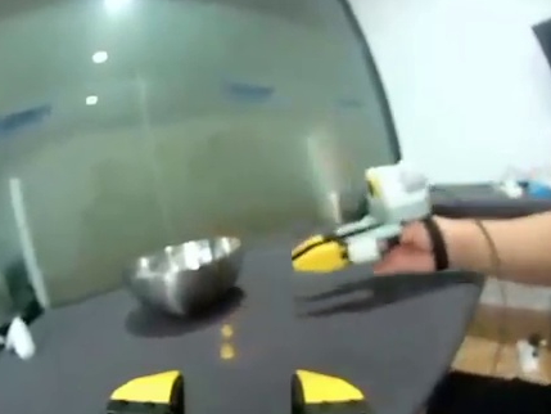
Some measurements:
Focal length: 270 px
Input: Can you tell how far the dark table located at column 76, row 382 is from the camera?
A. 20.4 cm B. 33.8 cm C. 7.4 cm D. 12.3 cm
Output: A
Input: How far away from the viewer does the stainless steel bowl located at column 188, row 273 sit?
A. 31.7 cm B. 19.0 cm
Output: A
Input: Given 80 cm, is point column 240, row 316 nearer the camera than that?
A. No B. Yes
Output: B
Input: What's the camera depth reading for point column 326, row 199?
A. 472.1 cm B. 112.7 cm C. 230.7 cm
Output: B
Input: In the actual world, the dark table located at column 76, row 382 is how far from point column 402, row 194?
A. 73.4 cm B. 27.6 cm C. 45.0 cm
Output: C
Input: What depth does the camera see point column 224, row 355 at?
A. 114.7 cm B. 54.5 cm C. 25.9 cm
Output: C
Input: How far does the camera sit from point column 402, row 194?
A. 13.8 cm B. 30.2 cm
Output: B
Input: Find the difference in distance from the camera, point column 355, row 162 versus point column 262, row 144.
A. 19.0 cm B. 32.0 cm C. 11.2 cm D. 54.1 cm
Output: B
